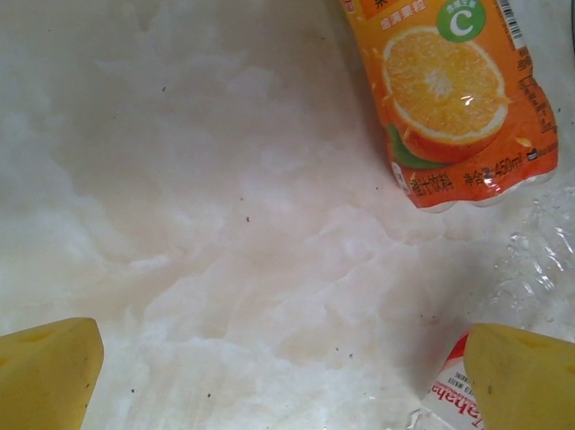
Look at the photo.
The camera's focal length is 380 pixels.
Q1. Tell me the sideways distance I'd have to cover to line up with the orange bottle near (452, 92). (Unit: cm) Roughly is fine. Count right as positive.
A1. 6

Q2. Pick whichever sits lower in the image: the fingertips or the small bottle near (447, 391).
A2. the small bottle near (447, 391)

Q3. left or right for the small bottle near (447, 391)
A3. right

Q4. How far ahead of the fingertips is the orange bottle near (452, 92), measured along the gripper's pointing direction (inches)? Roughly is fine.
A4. 3

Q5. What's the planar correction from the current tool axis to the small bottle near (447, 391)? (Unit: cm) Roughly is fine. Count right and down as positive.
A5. 7, 8

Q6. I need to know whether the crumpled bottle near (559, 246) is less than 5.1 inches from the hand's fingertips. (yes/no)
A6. no

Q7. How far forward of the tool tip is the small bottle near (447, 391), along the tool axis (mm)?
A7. 45

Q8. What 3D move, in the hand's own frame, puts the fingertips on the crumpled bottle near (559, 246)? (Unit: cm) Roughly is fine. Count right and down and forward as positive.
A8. 16, 5, 12

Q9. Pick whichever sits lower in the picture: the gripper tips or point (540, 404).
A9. point (540, 404)

